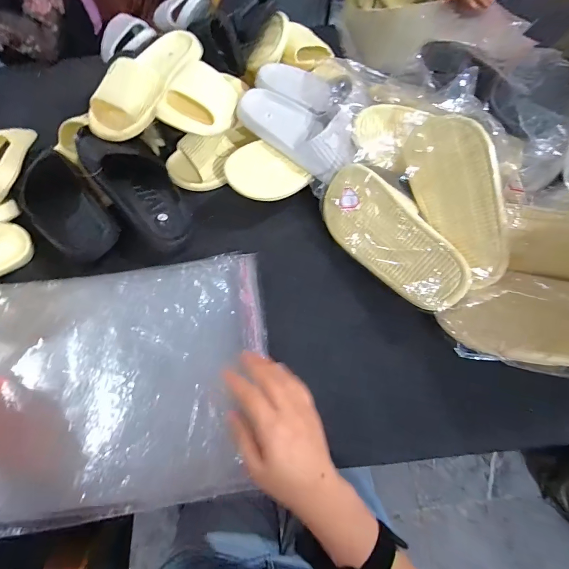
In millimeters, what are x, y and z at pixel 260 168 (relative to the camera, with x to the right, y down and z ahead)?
(-38, -186, 536)

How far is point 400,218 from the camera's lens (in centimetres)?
44.1

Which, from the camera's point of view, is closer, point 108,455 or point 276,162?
point 108,455

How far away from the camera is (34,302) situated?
1.603 ft

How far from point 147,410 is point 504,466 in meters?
1.06

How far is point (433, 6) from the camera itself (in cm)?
85.4

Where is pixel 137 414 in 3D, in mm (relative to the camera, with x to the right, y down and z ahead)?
(-184, 162, 416)

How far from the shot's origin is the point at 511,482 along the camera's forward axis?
37.81 inches

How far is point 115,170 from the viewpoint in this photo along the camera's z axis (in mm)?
525

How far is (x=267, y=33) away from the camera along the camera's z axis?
0.63m

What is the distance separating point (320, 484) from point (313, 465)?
0.055 ft

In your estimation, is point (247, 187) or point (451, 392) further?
point (247, 187)

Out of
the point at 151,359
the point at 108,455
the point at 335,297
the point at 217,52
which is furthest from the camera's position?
the point at 217,52

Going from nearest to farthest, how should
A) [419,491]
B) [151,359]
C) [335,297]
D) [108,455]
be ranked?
[108,455]
[151,359]
[335,297]
[419,491]

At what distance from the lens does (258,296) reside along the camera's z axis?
476 mm

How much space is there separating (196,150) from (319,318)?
0.36m

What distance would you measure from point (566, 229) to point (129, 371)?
21.86 inches

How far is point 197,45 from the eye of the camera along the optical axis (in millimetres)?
599

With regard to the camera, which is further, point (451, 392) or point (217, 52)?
point (217, 52)

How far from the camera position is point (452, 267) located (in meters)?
0.39

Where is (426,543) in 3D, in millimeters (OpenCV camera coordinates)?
(400, 731, 944)

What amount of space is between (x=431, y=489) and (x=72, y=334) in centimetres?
109.5

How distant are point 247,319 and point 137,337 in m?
0.16
